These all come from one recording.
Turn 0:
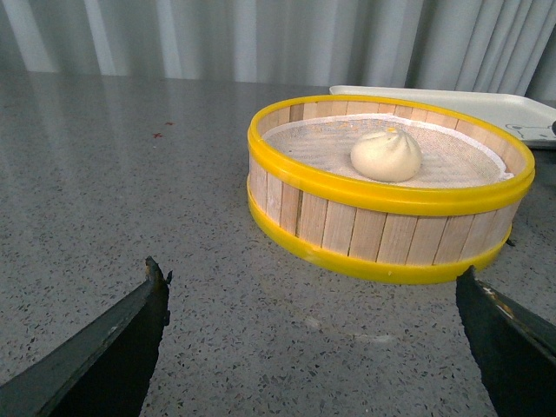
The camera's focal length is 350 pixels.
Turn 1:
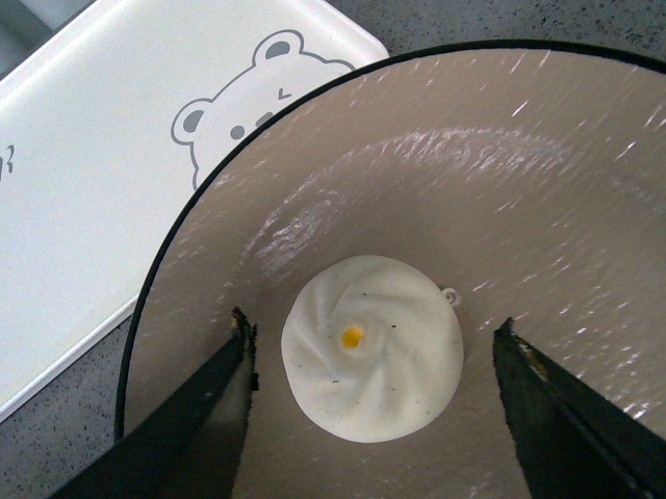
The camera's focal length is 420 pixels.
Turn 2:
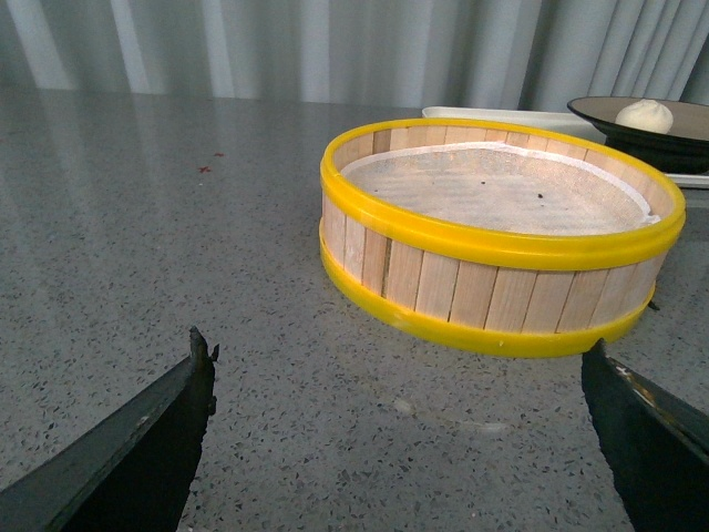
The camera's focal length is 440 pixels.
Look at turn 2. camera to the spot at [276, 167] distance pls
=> Approx. 44.6 centimetres.
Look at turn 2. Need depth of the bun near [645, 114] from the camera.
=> Approx. 42.9 centimetres.
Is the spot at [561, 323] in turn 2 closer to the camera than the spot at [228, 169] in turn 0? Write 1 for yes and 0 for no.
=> 1
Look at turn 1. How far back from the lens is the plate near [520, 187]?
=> Approx. 14.6 centimetres.
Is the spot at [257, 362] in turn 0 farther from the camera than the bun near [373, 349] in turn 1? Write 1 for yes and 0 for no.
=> 1
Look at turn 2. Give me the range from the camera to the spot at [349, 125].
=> Approx. 61.7 centimetres.
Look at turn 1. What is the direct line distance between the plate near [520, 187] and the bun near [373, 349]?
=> Approx. 8.0 centimetres.
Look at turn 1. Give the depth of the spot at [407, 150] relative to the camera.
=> Approx. 16.2 centimetres.
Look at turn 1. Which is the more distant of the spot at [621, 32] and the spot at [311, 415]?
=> The spot at [621, 32].
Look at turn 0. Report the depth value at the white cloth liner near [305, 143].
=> Approx. 34.5 centimetres.
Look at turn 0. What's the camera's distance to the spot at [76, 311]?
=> Approx. 19.0 centimetres.
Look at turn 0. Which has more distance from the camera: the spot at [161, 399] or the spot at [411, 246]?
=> The spot at [411, 246].
